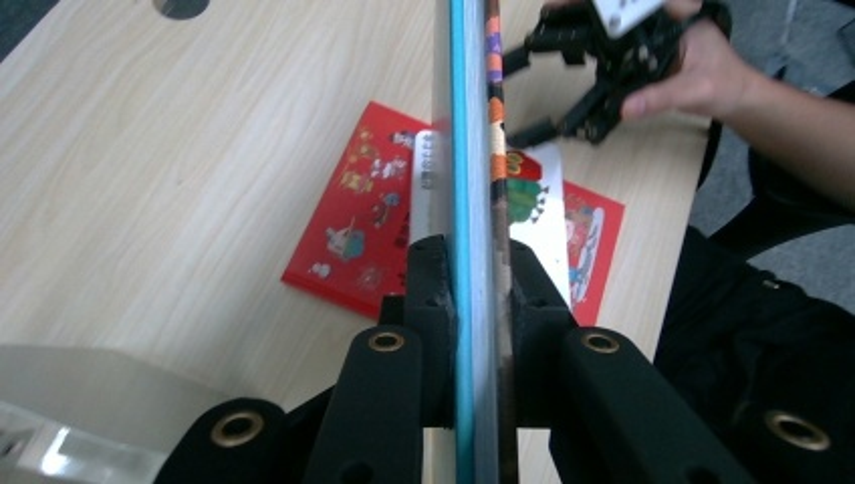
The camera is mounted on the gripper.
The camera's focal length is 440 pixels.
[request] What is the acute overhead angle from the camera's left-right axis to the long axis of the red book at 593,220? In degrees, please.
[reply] 86°
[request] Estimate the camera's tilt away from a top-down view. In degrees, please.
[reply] 18°
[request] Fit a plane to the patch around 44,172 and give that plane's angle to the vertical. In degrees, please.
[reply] 90°
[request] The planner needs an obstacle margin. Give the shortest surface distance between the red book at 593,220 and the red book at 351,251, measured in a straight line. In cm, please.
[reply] 13.0 centimeters
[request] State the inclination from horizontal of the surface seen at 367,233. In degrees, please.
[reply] 1°
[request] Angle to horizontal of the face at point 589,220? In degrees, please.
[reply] 1°
